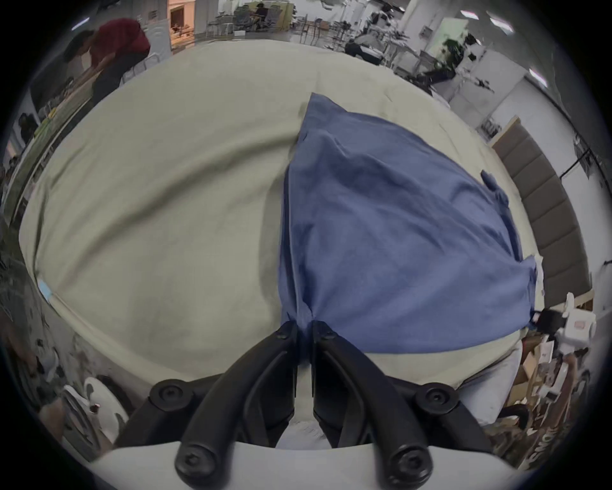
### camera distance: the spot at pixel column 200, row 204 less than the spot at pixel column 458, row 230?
yes

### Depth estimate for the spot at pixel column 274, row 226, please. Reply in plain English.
It's roughly 13.3 cm from the lens.

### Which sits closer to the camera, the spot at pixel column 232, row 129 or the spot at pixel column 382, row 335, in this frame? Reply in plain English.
It's the spot at pixel column 382, row 335.

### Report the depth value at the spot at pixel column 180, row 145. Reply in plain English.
Approximately 13.3 cm.

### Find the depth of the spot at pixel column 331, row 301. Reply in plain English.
The depth is 12.4 cm.

